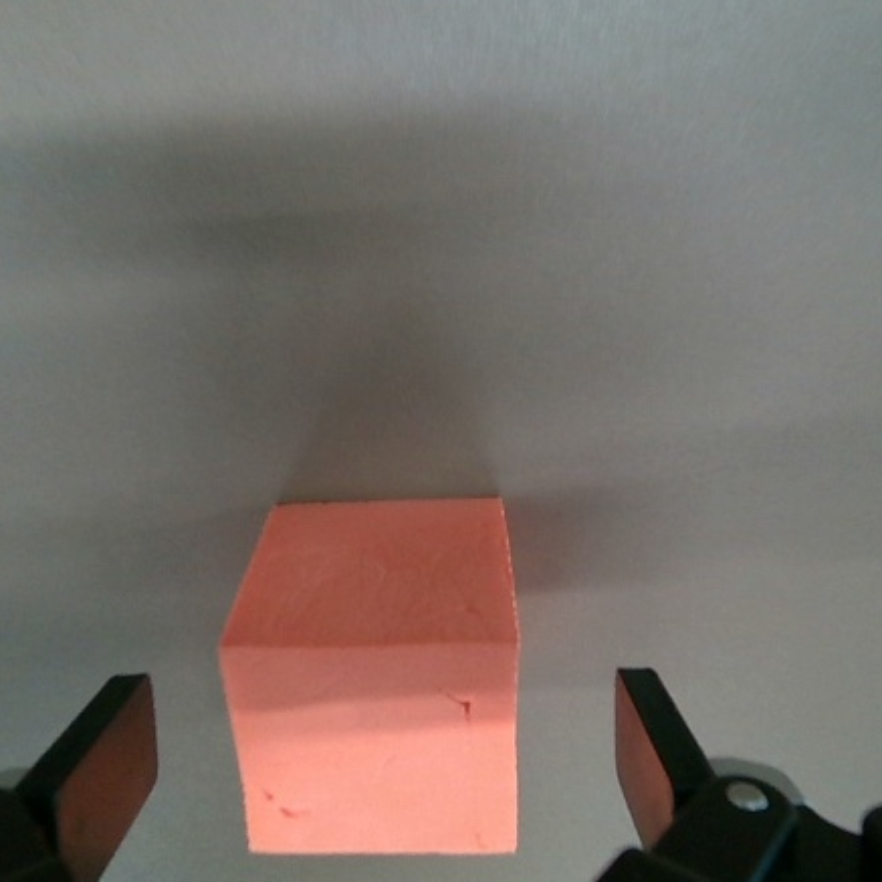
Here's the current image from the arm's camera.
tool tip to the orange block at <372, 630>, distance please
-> 11 millimeters
